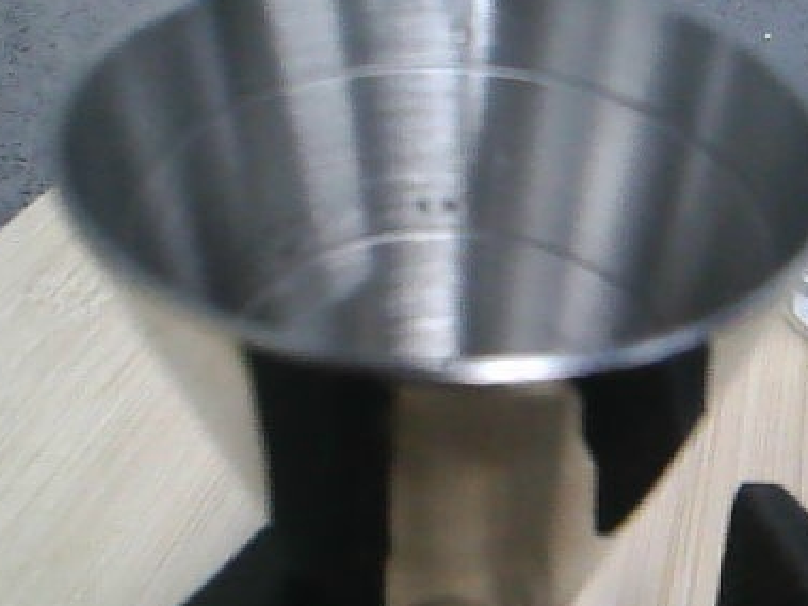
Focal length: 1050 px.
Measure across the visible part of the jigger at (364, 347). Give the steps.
Actual span ~ 3.7 cm
Endpoints: (71, 215), (656, 479)
Apparent span = sqrt((656 - 71)**2 + (479 - 215)**2) = 642 px
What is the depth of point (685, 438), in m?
0.06
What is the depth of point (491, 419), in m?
0.05
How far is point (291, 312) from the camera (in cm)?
8.9
